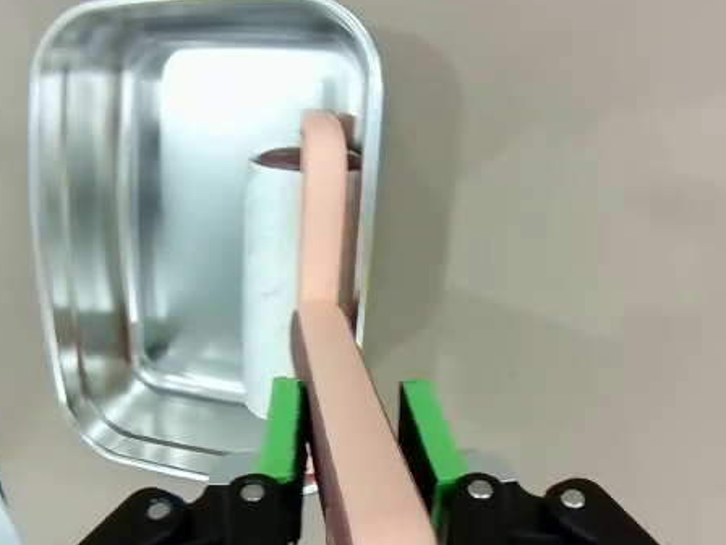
the spot at pixel <550, 284> distance from lens (cm) ... 24
the spot at pixel <195, 352> distance from lens (cm) ... 27
the spot at pixel <316, 86> distance from lens (cm) ... 22
the spot at pixel <109, 175> distance from lens (cm) ... 24
the spot at pixel <38, 357> distance from lens (cm) ... 28
the spot at pixel <696, 279> distance from lens (cm) ... 23
